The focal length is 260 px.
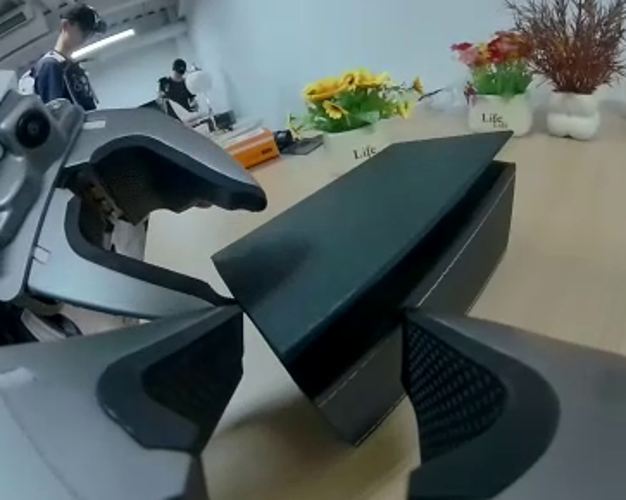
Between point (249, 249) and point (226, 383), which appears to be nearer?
point (226, 383)

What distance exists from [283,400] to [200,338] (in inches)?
5.76

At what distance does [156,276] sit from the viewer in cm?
11.5

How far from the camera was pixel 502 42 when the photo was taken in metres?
0.274

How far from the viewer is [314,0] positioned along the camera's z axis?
947 millimetres

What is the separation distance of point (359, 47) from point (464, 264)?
1222mm

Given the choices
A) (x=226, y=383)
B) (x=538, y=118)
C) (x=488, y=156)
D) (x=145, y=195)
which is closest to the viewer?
(x=226, y=383)

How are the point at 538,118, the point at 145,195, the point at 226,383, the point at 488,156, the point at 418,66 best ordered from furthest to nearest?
the point at 418,66
the point at 538,118
the point at 145,195
the point at 488,156
the point at 226,383

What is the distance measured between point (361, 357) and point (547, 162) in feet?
1.301

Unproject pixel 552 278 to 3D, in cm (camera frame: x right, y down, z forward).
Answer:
(20.3, 3.6, 17.9)

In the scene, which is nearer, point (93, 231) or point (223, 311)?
point (223, 311)

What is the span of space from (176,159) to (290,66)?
178.5 centimetres

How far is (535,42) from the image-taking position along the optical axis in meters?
0.251

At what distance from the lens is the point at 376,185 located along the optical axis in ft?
0.468

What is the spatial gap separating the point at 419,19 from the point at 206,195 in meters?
1.007

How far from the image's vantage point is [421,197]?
117mm

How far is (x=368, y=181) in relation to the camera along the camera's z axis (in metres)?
0.148

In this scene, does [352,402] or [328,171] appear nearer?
[352,402]

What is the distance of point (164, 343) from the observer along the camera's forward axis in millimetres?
60

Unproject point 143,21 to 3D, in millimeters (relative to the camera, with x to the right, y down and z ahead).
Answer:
(-3106, -3749, 2979)

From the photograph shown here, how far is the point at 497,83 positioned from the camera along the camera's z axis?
13.06 inches

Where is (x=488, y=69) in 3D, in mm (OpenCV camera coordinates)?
(311, -298, 322)

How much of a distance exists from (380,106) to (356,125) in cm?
5.1
